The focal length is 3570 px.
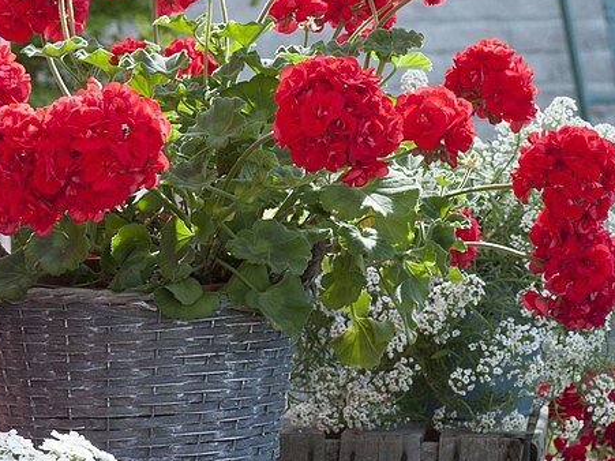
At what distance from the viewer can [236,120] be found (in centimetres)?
374

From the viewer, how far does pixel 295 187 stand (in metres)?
3.77

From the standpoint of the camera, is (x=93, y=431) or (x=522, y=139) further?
(x=522, y=139)

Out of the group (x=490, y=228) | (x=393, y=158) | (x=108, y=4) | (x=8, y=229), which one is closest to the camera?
(x=8, y=229)

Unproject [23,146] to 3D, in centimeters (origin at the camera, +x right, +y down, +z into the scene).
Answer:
(-26, -8, 331)

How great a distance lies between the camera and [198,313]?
3.64 metres

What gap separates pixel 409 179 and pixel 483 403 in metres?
1.03

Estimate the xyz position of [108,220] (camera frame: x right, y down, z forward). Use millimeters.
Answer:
(-215, -11, 3854)

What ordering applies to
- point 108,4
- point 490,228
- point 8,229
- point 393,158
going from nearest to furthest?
point 8,229, point 393,158, point 490,228, point 108,4

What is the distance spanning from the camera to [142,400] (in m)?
3.73

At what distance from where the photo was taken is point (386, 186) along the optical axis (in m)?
3.76

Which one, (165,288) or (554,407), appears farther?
(554,407)

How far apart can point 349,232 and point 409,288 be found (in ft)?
0.37

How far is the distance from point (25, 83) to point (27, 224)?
43cm

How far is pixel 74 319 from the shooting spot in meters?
3.69

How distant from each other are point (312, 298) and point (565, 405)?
1.61 meters

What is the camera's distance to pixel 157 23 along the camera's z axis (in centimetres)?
402

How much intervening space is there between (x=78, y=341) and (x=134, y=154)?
0.48 meters

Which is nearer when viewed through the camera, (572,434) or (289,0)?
(289,0)

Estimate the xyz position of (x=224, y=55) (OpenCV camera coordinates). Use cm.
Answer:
(-10, -20, 411)

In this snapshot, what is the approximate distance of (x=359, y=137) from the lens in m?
3.41

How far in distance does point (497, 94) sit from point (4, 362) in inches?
28.0

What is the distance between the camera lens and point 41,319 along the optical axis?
373cm
